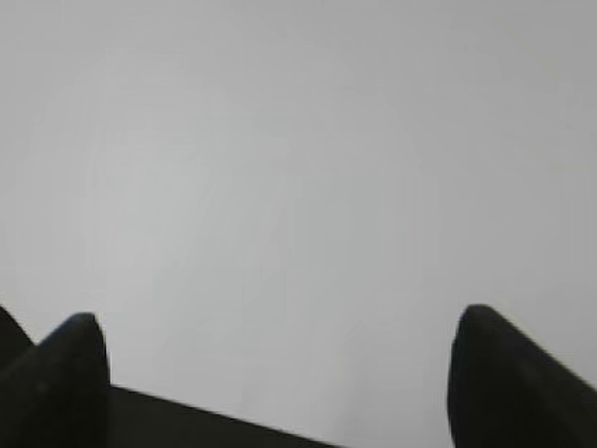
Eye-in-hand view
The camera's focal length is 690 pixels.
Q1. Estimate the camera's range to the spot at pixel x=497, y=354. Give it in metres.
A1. Around 0.101 m.

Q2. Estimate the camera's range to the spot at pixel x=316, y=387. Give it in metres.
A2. Around 0.304 m.

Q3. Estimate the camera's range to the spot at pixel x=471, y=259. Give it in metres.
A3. Around 0.327 m.

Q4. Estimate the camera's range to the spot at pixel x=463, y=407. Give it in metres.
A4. Around 0.115 m.

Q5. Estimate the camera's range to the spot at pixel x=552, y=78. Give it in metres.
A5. Around 0.363 m.

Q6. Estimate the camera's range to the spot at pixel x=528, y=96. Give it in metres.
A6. Around 0.359 m.

